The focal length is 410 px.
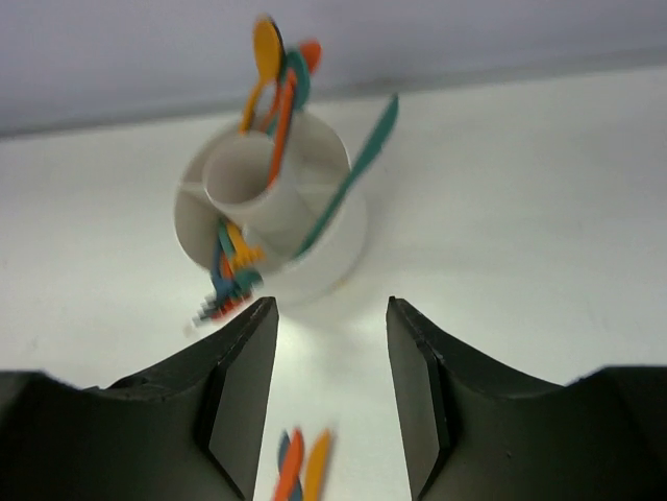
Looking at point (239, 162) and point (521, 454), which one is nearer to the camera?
point (521, 454)

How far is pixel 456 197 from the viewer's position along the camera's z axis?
365mm

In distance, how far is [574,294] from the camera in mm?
308

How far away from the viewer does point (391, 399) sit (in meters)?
0.32

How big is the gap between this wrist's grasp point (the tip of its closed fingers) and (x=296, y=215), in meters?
0.17

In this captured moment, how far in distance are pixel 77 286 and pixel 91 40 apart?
27.3cm

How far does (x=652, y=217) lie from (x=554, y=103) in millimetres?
132

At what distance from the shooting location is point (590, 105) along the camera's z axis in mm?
363

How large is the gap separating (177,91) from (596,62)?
18.29 inches

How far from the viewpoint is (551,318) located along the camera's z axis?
1.006 feet

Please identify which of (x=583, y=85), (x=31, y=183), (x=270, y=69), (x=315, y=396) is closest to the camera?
(x=270, y=69)

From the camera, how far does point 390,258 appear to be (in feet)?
1.19

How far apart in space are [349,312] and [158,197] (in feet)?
0.88

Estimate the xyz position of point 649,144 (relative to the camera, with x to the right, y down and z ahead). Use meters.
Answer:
(0.264, -0.086, 0.335)

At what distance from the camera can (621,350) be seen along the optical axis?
28.6cm

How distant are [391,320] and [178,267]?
33.6 cm

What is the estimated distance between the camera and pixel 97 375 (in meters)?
0.40

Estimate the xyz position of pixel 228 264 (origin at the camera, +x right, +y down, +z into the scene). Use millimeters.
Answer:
(-67, 10, 274)

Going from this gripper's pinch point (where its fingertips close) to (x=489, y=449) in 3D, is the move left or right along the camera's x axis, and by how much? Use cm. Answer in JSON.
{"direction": "right", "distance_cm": 2.2}

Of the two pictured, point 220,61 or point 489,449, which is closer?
point 489,449

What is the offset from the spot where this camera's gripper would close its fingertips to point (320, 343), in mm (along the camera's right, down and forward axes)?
(-8, 60, 201)

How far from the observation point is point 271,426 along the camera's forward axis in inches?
13.17

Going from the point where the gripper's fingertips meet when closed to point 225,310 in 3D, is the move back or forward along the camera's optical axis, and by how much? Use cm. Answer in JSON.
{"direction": "forward", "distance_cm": 9.8}

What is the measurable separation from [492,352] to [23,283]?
0.51 metres

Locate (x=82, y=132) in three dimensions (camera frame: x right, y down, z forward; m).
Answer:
(-0.339, -0.160, 0.558)

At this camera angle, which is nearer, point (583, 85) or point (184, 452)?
point (184, 452)

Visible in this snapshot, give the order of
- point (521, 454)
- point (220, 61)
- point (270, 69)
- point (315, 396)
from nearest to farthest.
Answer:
point (521, 454), point (270, 69), point (315, 396), point (220, 61)
